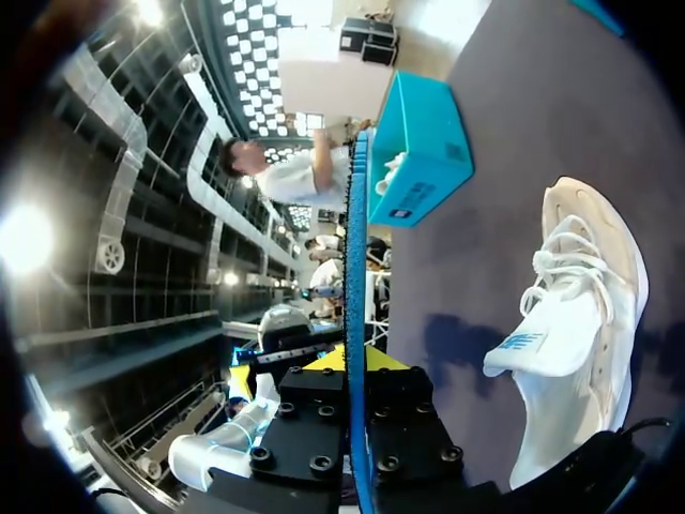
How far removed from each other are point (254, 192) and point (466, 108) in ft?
28.137

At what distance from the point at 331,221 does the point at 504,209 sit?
7.523 meters

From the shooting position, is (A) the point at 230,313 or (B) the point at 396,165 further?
(A) the point at 230,313

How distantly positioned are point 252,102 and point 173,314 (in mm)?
6583

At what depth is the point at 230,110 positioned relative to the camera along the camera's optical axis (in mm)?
5139

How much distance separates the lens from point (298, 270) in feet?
26.291

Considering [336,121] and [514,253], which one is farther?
[336,121]

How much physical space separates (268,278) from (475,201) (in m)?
8.313

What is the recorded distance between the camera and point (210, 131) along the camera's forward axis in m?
4.781

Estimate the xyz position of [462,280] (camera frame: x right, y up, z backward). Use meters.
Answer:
(0.206, -0.033, -0.406)

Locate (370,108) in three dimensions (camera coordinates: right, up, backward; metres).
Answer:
(0.348, 4.026, -4.874)

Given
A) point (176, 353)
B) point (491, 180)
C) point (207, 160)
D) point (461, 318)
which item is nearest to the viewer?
point (491, 180)

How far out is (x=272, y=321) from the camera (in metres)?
0.326

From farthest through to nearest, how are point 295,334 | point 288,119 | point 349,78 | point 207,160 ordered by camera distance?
1. point 288,119
2. point 207,160
3. point 349,78
4. point 295,334

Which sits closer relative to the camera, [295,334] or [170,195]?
[295,334]

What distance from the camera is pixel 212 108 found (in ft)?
14.596

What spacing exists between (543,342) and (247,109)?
7.994 metres

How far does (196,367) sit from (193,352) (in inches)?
21.78

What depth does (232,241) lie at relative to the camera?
6.918m

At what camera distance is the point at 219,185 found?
234.21 inches

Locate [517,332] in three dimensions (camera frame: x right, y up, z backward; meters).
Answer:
(0.097, -0.042, -0.107)

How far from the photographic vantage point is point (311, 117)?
18.943 feet

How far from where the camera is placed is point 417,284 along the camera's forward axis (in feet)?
2.085
